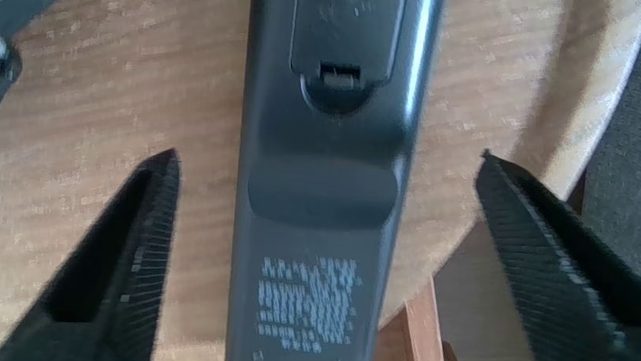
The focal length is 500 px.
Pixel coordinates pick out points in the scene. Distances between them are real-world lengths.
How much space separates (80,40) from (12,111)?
35 mm

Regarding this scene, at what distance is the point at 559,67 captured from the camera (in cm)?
15.2

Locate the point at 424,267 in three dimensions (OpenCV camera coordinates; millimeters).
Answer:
(35, 30, 177)

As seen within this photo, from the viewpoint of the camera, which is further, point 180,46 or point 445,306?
point 445,306

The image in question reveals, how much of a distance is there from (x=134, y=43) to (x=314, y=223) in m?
0.077

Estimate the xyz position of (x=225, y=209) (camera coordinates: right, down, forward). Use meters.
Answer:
(-0.033, 0.010, 0.169)

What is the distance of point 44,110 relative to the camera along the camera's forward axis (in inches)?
6.12

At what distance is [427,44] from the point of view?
0.130 metres

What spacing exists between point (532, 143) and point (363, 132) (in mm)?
58

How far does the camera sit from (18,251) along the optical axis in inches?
6.89

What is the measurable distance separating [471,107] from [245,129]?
0.070 meters

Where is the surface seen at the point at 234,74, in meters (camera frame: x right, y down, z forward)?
(-0.027, -0.033, 0.153)

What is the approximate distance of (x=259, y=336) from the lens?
0.162m

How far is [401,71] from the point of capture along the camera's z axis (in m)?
0.131

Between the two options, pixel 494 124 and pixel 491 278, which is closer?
pixel 494 124

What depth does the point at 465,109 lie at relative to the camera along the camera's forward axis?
6.20 inches

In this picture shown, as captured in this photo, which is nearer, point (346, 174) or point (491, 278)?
point (346, 174)

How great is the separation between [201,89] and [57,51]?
1.81 inches

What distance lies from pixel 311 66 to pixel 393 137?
0.029 meters

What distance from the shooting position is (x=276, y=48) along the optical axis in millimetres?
129

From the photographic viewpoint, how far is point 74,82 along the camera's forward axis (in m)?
0.152
